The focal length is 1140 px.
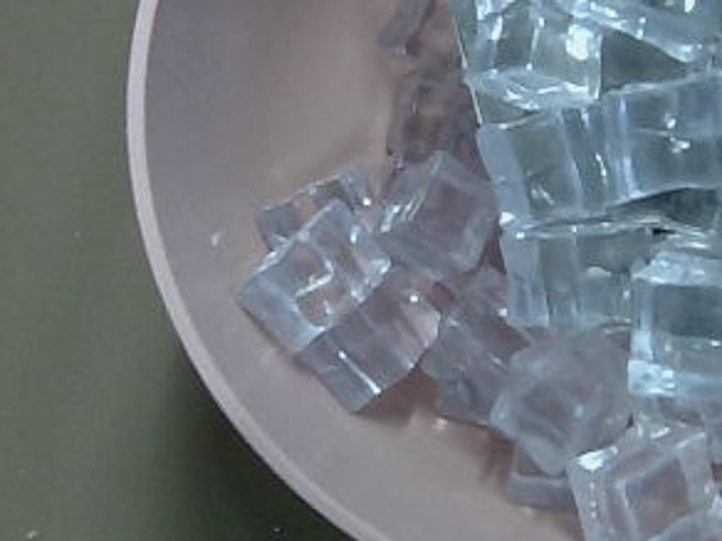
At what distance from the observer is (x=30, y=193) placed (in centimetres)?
33.5

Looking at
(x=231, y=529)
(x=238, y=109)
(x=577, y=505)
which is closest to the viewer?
(x=577, y=505)

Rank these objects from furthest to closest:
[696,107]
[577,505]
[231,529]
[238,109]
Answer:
1. [231,529]
2. [238,109]
3. [577,505]
4. [696,107]

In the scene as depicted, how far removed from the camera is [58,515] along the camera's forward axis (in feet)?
1.081

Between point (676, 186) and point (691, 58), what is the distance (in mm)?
26

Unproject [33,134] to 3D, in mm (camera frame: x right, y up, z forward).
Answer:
(-93, 39, 336)

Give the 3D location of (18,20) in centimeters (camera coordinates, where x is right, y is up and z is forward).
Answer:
(-9.8, 7.2, 33.8)

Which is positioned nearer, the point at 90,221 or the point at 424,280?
the point at 424,280

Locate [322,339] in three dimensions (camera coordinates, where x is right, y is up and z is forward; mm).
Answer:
(-8, -15, 249)

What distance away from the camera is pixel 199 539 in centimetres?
32.3

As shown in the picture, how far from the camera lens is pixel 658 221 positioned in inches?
8.85

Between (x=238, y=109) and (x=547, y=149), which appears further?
(x=238, y=109)

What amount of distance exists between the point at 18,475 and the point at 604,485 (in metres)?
0.176

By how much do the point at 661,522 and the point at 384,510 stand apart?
2.20 inches

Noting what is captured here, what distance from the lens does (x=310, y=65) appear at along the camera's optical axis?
0.938 feet

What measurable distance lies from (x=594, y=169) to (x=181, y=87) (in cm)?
8.8

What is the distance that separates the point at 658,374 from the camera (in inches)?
8.50

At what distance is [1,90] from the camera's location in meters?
0.338

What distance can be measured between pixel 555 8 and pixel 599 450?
9.1 centimetres

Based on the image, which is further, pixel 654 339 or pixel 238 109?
pixel 238 109

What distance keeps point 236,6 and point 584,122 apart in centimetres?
8.5

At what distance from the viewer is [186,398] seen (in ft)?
1.067

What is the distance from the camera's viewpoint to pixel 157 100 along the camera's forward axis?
23.4 centimetres
